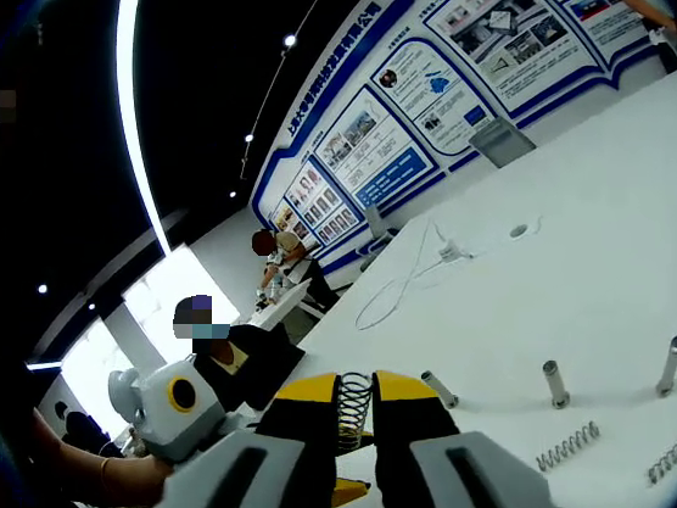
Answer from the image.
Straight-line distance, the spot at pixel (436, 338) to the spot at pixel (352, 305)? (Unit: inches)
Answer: roughly 18.1 inches
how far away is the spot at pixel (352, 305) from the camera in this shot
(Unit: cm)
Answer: Looks like 79.9 centimetres.
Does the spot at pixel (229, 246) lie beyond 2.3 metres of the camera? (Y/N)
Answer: Y.
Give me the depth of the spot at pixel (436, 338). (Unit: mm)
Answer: Close to 354 millimetres.
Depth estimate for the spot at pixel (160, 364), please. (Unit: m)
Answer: Roughly 3.353 metres from the viewpoint.
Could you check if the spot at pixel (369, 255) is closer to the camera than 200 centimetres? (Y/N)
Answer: N.
